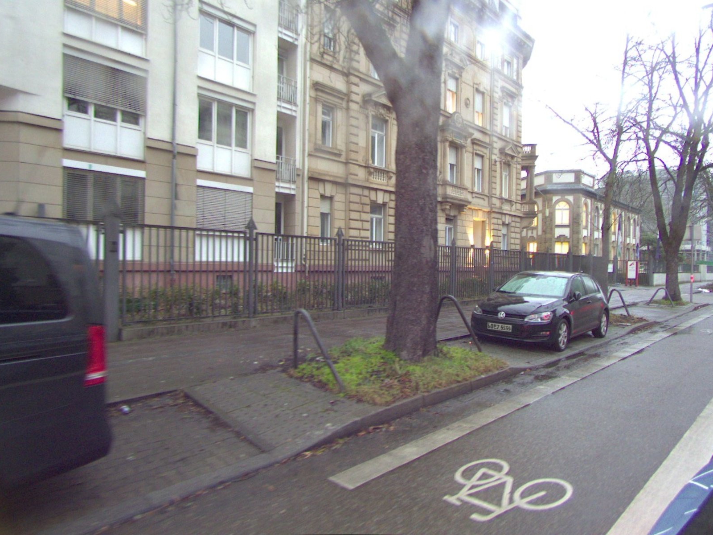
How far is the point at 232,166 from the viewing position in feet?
50.8

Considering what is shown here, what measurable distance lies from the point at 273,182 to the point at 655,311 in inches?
560

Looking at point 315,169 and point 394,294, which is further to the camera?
point 315,169

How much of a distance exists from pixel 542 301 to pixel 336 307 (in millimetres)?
5016

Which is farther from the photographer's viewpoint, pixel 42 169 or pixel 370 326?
pixel 42 169

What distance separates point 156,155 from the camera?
44.2ft

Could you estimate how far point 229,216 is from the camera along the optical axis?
50.3ft

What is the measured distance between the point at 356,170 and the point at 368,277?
8.09 meters

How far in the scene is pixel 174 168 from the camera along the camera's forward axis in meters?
13.8

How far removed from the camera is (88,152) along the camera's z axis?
12.2 metres

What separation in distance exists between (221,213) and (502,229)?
19498 millimetres

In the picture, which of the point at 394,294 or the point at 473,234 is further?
the point at 473,234

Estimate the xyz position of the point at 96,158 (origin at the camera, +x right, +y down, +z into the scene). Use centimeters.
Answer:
(-735, -297, 1231)

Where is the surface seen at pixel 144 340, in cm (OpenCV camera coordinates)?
(-358, 119, 740)

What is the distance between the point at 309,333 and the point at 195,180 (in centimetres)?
827

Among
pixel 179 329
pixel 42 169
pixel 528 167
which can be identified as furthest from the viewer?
pixel 528 167

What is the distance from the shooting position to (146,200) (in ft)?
43.6

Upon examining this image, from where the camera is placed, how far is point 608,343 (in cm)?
1028

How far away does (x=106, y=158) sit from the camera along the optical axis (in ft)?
41.0

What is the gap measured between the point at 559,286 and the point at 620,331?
177cm

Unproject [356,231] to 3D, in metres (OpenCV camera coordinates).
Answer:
(-0.02, -1.53, 19.32)

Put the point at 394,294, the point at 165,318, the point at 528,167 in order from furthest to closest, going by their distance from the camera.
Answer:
the point at 528,167
the point at 165,318
the point at 394,294

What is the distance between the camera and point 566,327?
843 centimetres
